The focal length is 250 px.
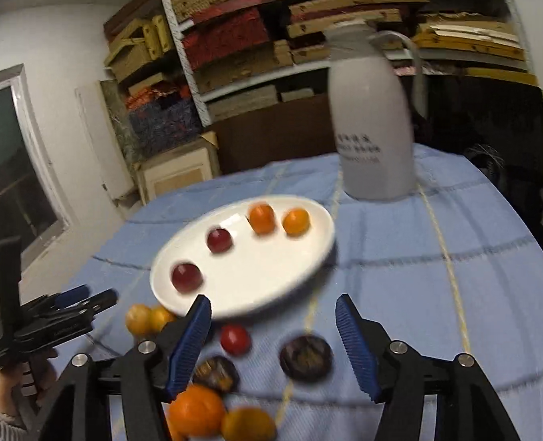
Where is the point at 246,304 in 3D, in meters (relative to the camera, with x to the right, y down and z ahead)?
(-0.023, 0.076, 0.214)

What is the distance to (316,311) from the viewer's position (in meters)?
0.23

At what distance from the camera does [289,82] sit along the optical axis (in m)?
1.11

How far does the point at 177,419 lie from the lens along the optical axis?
125mm

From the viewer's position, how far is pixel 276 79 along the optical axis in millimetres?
1109

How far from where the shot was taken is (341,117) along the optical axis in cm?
35.2

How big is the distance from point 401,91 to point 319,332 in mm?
356

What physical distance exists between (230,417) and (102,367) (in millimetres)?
115

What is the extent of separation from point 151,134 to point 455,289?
68.07 inches

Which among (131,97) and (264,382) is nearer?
(264,382)

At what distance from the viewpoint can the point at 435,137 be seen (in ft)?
3.10

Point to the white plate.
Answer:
[301, 272]

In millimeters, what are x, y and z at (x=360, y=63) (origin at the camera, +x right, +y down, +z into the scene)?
(128, -233, 290)

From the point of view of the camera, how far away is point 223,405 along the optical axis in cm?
15.0

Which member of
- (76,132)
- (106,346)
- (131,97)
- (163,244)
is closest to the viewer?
(106,346)

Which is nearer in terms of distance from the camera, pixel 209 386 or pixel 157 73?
pixel 209 386

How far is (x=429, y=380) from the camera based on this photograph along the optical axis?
5.5cm

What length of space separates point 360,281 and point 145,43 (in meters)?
1.74
